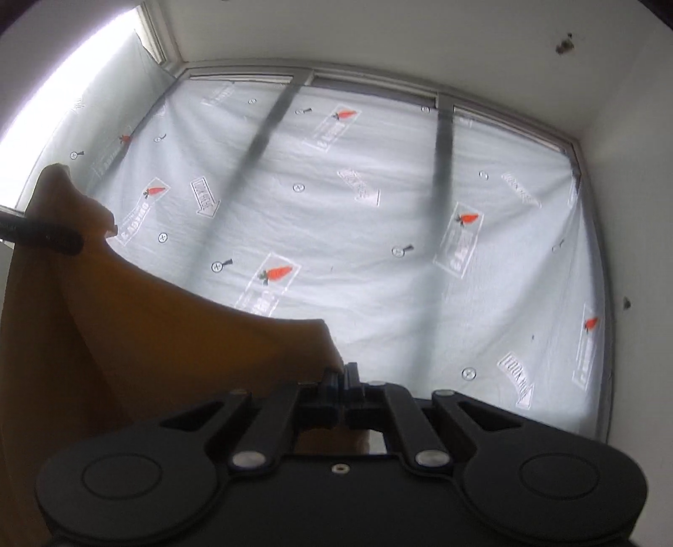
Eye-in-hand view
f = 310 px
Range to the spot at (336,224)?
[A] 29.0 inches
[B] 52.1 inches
[A]
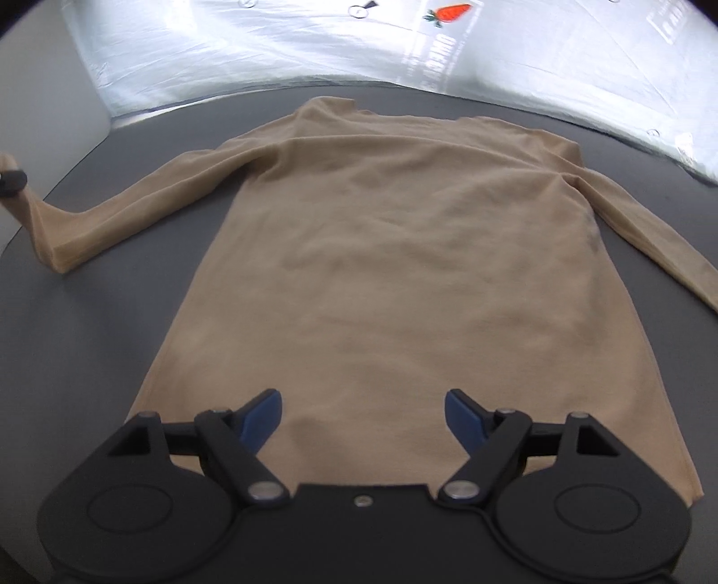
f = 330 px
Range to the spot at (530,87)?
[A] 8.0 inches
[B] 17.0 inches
[B]
